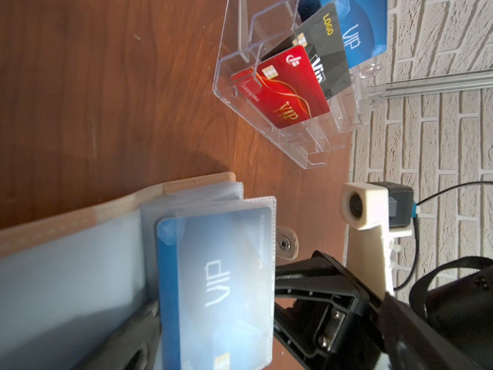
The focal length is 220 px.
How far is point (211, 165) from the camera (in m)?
0.15
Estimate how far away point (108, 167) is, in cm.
9.5
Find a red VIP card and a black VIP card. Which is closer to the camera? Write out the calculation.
Red VIP card: pixel (285, 92), depth ≈ 18.0 cm
Black VIP card: pixel (318, 33), depth ≈ 15.2 cm
Comparison: 15.2 < 18.0
Answer: black VIP card
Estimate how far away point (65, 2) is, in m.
0.08
